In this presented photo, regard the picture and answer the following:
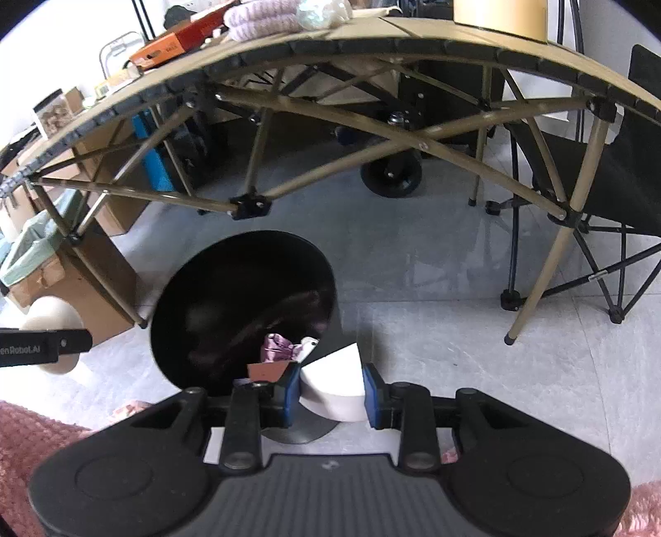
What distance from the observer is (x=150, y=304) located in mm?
708

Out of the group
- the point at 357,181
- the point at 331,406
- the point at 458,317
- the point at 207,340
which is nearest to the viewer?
the point at 331,406

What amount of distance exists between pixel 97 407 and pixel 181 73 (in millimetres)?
732

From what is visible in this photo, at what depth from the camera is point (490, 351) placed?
1.697 ft

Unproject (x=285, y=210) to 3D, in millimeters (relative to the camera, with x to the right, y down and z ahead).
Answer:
(-132, -247, 845)

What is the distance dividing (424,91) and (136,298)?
35.86 inches

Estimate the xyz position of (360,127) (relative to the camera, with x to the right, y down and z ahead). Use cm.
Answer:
(2.6, -15.3, 24.8)

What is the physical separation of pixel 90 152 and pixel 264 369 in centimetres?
55.2

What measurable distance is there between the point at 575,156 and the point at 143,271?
3.801 ft

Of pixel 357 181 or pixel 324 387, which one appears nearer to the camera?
pixel 324 387

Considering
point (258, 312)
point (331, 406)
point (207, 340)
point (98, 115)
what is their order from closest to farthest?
point (331, 406) < point (98, 115) < point (207, 340) < point (258, 312)

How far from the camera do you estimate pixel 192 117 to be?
682 millimetres

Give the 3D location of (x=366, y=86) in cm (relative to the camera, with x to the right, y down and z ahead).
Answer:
(8.4, -50.6, 61.0)

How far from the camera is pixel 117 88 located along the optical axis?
0.439 meters

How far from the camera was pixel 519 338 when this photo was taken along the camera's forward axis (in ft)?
1.708

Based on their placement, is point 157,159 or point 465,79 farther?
point 157,159

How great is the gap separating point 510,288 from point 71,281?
94.0 centimetres

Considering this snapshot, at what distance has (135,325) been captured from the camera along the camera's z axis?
0.673 meters

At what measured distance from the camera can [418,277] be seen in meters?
0.643

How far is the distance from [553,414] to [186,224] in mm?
1089

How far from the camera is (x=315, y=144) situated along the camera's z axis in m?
1.085

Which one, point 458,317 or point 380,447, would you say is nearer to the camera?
point 380,447

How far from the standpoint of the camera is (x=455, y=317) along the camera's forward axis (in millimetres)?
574
